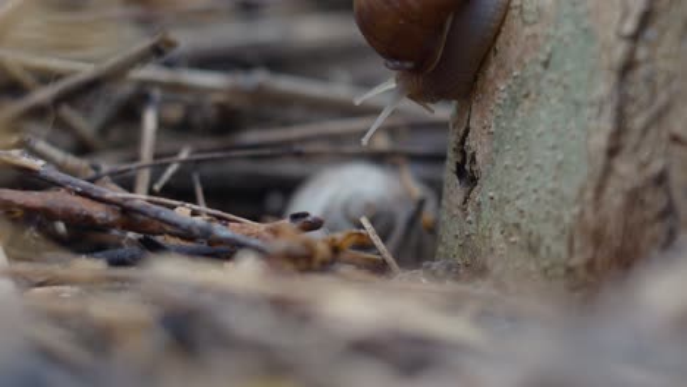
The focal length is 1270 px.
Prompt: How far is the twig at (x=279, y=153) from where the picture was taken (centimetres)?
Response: Approx. 24.5 cm

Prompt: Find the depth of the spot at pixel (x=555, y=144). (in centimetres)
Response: Approx. 19.2 cm

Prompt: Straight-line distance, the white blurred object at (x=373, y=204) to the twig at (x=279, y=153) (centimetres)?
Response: Approx. 3.7 cm

